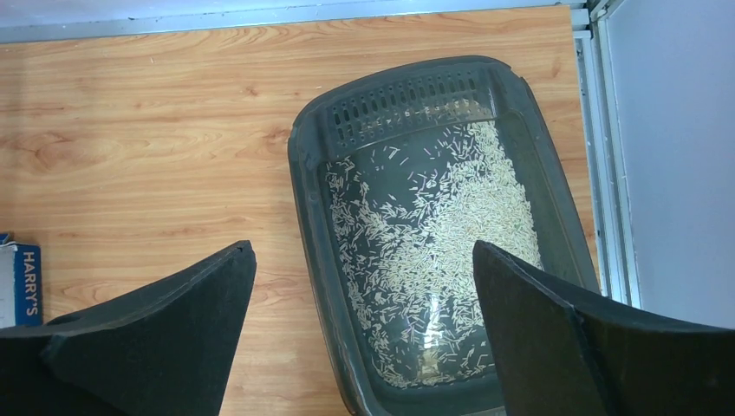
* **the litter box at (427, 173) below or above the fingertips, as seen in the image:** Above.
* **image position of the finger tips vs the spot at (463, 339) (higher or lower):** Higher.
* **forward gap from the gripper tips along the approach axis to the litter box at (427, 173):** 225 mm.
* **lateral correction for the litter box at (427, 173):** Right.
